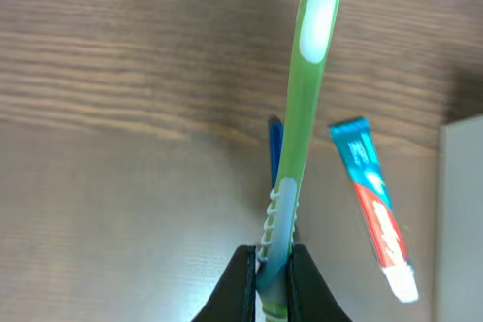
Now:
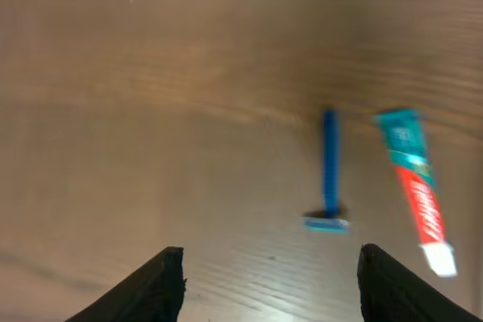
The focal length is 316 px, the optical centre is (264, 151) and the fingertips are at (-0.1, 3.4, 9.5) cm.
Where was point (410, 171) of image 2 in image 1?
[369, 190]
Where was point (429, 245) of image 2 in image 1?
[389, 269]
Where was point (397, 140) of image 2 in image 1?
[353, 156]
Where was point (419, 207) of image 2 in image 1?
[380, 228]
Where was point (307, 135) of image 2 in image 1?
[247, 152]
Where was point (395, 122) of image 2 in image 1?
[350, 136]
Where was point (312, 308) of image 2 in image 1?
out of view
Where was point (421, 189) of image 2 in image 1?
[381, 209]
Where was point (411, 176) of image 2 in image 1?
[370, 195]
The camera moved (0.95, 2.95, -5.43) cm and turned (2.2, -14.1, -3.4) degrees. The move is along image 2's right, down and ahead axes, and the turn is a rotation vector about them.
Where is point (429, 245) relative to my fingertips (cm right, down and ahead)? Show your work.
Same point in image 1: (389, 269)
Lens distortion: small
With the camera's turn undone = (389, 269) rotated by (-2.2, 14.1, 3.4) degrees = (485, 312)
Parallax in y = 312 - 245 = 67 px
Pixels from centre = 312 - 151 = 161 px
Depth = (focal length · move down - pixels from centre · move ahead) / parallax = (316 · 2.95 - 161 · (-5.43)) / 67 = (932.2 - (-874.23)) / 67 = 1806.43 / 67 = 27.0 cm
Right of the camera = (x - centre x) · depth / focal length = (429 - 264) · 27.0 / 316 = 14.1 cm
Down from the camera = (y - centre y) · depth / focal length = (245 - 151) · 27.0 / 316 = 8.0 cm
From the fingertips = (right, down, depth) - fingertips = (14.1, 8.0, 27.0) - (-0.1, 3.4, 9.5) = (14.2, 4.6, 17.5) cm
Would closing now pinch that exact spot? no
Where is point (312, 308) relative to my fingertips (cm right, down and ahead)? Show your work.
Same point in image 1: out of view, so can't triangulate
Depth ≈ 29.0 cm
Right of the camera = (x - centre x) · depth / focal length = (312 - 264) · 29.0 / 316 = 4.4 cm
Down from the camera = (y - centre y) · depth / focal length = (308 - 151) · 29.0 / 316 = 14.4 cm
From the fingertips = (right, down, depth) - fingertips = (4.4, 14.4, 29.0) - (-0.1, 3.4, 9.5) = (4.5, 11.0, 19.5) cm
Would closing now pinch that exact spot? no
